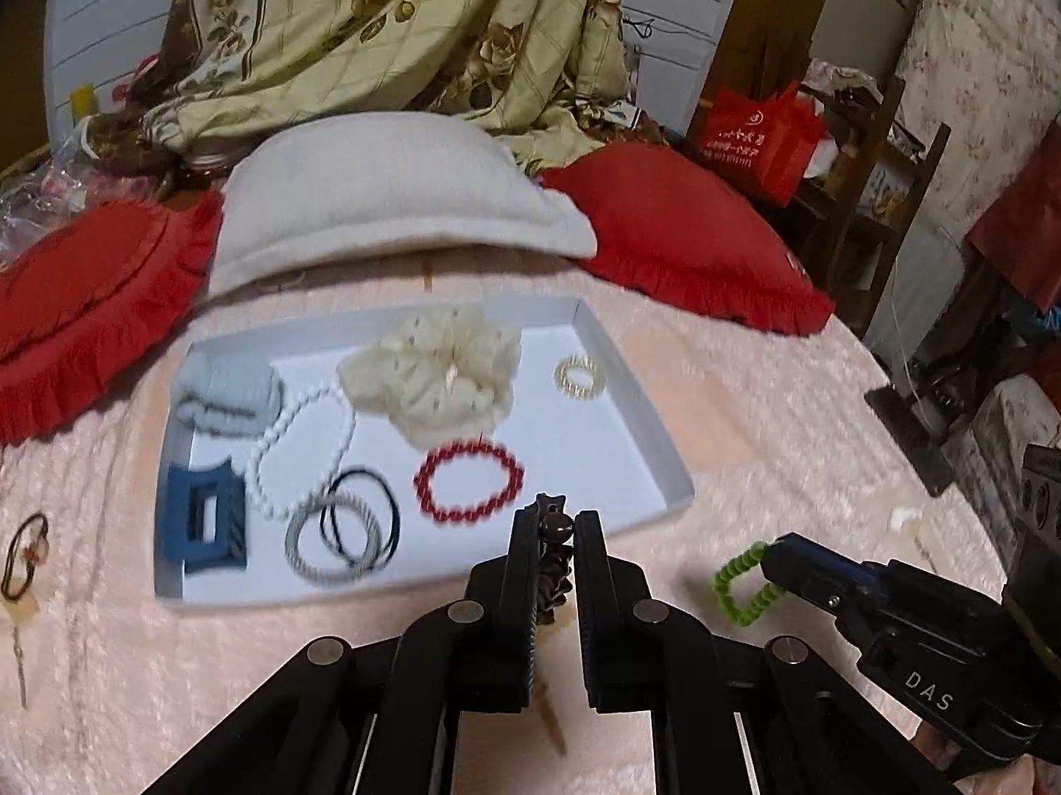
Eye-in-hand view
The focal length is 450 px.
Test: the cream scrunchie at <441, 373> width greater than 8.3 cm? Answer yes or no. Yes
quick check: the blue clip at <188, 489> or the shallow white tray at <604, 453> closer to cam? blue clip
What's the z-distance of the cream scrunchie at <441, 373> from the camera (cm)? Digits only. 29.7
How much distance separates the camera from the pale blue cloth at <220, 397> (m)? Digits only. 0.233
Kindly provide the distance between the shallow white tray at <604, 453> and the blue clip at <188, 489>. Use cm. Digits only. 28.1
